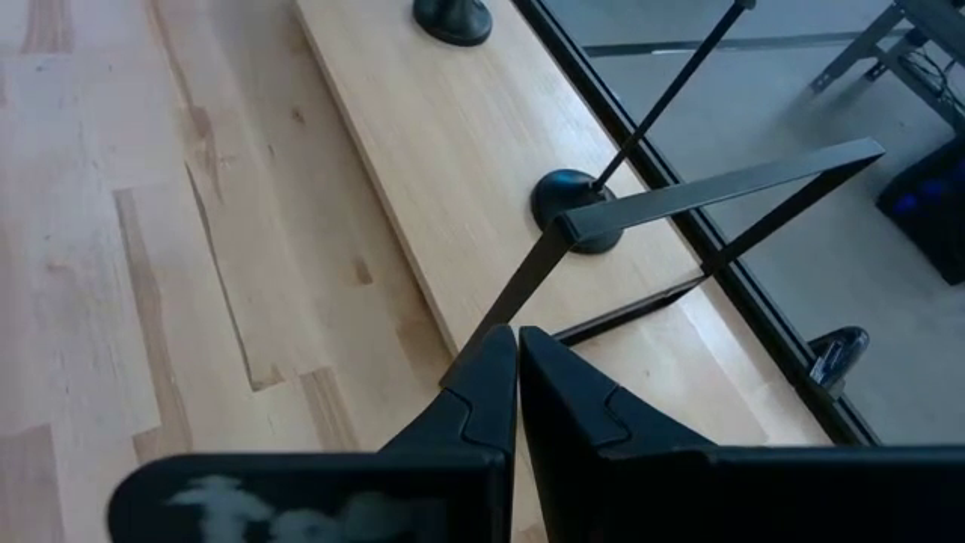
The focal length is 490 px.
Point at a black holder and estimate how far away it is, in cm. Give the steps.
Pixel: (468, 24)
Edges: (418, 23), (492, 23)
Apparent size = 492 - 418 = 74 px
Real size: about 6.5 cm
Distance from the camera = focal length * real size / apparent size = 490 * 6.5 / 74 = 43.0 cm
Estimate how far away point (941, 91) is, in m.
2.306
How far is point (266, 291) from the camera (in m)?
0.299
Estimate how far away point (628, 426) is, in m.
0.064
